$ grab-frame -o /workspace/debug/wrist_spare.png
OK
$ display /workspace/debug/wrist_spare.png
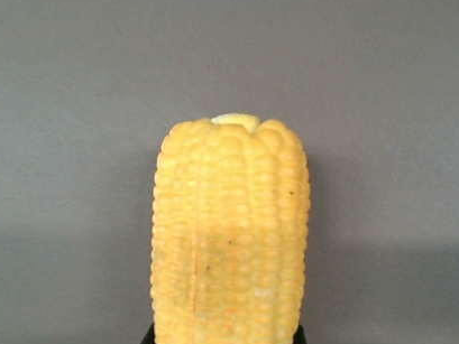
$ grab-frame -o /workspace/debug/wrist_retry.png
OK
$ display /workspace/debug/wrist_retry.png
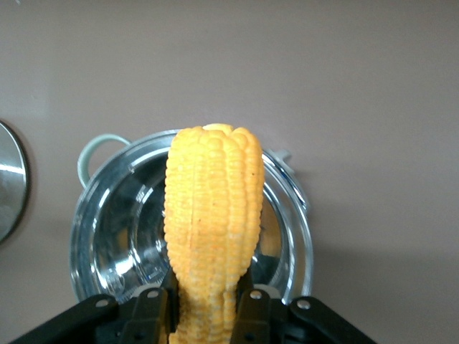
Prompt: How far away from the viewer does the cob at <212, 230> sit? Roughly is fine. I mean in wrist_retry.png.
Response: 123 millimetres

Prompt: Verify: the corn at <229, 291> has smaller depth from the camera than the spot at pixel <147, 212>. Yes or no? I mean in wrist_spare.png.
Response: Yes

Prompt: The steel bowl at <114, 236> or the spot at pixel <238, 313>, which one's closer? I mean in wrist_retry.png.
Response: The spot at pixel <238, 313>

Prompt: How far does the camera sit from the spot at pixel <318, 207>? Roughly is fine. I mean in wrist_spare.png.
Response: 172 millimetres

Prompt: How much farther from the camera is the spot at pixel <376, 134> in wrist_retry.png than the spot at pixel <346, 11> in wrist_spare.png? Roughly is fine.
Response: 184 millimetres

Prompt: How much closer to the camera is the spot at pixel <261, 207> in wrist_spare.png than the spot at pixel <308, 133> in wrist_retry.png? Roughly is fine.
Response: 252 millimetres

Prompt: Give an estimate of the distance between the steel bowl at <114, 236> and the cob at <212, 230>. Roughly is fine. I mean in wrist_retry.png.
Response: 207 millimetres

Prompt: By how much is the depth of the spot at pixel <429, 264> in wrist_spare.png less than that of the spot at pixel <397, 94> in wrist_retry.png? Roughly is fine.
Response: 193 millimetres

